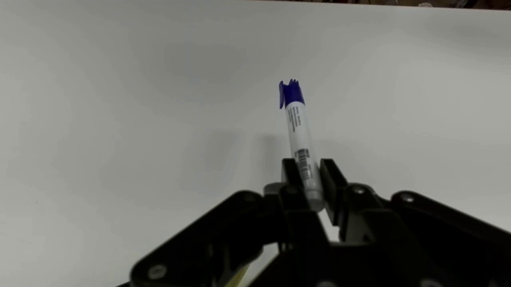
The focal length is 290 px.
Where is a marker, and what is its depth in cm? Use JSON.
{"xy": [292, 98], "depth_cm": 21.0}
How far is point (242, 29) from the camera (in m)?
0.375
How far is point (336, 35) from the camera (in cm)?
38.1
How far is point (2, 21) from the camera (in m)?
0.352
